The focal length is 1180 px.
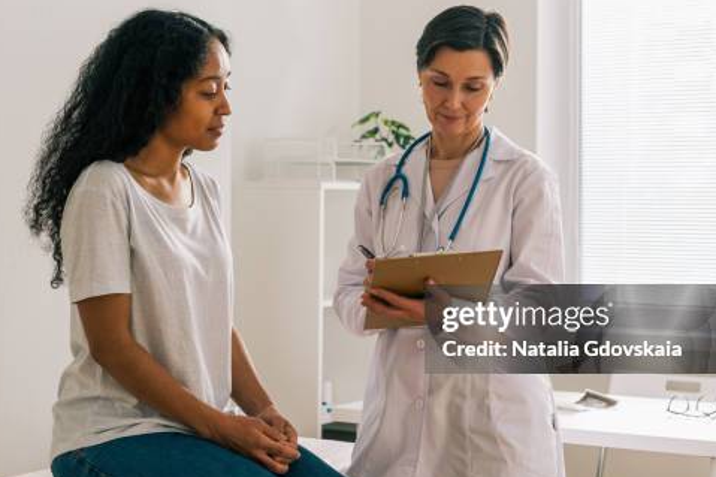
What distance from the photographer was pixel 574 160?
3924 mm

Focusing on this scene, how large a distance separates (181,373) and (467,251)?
0.52m

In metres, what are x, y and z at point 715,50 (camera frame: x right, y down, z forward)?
(1.11, -0.58, 3.66)

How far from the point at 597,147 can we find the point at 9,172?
2.09 metres

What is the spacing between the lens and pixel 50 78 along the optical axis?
2589mm

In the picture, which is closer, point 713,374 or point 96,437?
point 96,437

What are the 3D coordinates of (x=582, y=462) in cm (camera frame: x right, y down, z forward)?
(72, 73, 382)

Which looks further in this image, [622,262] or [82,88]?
[622,262]

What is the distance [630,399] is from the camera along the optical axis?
3.33m

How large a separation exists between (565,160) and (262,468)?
230cm

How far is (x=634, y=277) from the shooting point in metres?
3.82

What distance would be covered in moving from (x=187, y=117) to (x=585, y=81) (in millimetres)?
2196

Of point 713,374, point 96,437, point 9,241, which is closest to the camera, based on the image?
point 96,437

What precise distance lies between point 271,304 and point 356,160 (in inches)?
21.2

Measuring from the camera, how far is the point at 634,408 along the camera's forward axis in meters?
3.16

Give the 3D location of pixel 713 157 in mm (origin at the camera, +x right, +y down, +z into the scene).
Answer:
(1108, -251, 3677)

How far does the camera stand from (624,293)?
3.74 m

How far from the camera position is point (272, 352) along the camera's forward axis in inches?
138

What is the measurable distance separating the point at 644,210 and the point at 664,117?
0.30 metres

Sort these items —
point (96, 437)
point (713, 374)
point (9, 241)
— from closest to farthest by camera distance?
point (96, 437) < point (9, 241) < point (713, 374)

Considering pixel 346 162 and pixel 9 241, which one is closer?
pixel 9 241

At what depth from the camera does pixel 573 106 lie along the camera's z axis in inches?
155

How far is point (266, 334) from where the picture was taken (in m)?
3.51
